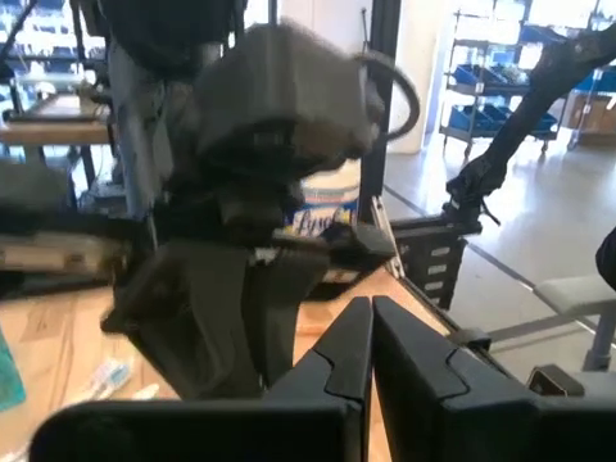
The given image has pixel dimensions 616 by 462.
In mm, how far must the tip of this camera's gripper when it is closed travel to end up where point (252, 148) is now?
67

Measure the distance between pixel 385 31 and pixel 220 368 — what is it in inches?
24.86

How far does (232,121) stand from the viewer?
0.133 metres

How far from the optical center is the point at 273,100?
12.5 centimetres

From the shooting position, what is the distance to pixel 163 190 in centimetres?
15.3

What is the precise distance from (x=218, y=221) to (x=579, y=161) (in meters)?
5.906

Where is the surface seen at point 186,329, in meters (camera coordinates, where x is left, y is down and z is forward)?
(0.044, 0.036, 0.153)

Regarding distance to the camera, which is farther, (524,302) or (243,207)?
(524,302)

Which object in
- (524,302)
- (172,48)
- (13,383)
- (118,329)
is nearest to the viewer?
(118,329)

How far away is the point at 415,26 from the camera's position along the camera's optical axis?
168.94 inches

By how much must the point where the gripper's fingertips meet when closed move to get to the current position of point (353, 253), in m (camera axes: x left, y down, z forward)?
(-0.005, -0.009, 0.093)

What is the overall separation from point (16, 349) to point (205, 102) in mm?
536

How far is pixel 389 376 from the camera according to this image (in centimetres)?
8.4

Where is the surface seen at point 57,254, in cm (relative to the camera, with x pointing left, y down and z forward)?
(7.5, 0.7, 12.9)

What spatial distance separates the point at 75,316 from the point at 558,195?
421.6 cm

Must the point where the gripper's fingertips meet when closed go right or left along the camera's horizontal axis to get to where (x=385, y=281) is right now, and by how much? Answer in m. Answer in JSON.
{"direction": "right", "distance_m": 0.114}

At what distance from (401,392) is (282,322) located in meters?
0.086

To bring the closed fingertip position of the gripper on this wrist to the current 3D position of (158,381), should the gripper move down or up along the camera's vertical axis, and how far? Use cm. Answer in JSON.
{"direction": "down", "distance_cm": 15.1}

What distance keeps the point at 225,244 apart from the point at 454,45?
16.944 ft

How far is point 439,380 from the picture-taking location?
62 mm

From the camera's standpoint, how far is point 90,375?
0.487 m

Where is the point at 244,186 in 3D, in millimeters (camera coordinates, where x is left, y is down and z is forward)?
(24, -17, 159)

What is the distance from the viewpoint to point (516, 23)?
458.9cm

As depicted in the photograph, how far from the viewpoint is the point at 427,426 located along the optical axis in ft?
0.205

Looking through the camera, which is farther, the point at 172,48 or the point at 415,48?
the point at 415,48

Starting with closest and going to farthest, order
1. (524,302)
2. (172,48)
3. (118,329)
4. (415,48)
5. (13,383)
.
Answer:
(118,329)
(172,48)
(13,383)
(524,302)
(415,48)
